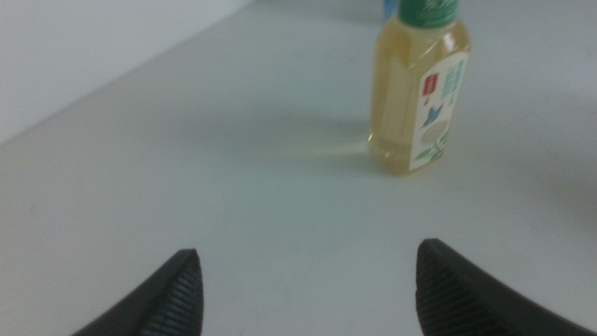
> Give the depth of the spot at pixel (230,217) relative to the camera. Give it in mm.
About 387 mm from the camera.
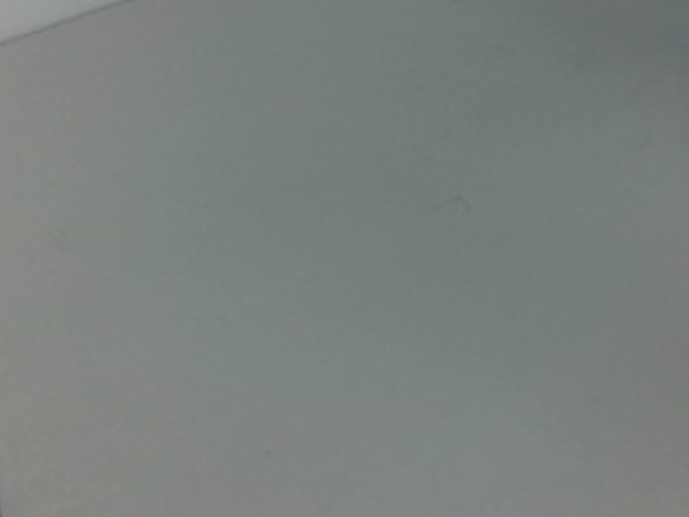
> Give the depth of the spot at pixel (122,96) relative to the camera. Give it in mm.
About 583 mm from the camera.
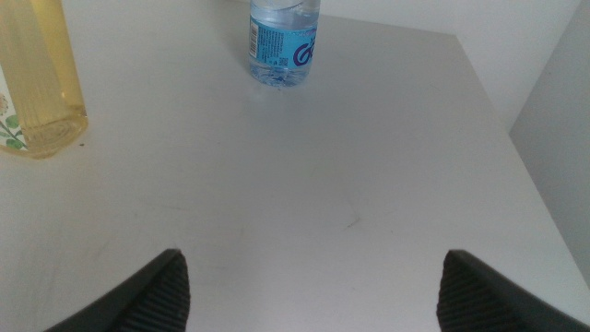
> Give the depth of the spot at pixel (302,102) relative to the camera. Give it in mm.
About 418 mm from the camera.
